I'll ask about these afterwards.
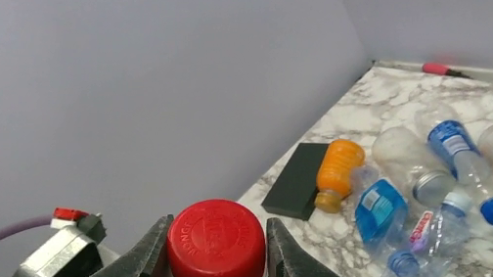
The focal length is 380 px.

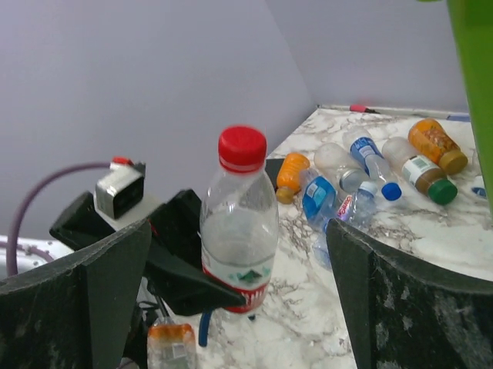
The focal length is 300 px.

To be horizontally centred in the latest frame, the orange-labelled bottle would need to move left.
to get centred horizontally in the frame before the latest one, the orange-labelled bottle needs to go left.
